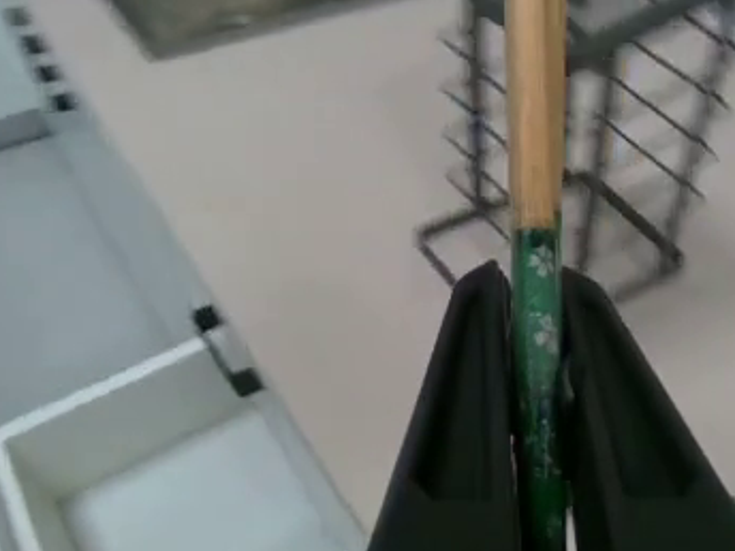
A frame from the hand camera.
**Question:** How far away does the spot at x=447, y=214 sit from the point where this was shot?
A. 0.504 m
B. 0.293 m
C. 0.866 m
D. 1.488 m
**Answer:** A

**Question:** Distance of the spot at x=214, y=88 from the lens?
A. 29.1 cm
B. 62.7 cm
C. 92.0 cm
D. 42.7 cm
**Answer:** B

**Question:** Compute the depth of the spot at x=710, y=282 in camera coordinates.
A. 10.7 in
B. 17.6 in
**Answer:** B

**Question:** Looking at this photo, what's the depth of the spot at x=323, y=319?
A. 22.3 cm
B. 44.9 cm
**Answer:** B

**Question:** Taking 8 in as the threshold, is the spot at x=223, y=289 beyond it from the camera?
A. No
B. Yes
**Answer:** B

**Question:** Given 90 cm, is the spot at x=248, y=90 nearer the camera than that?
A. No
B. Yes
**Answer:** B

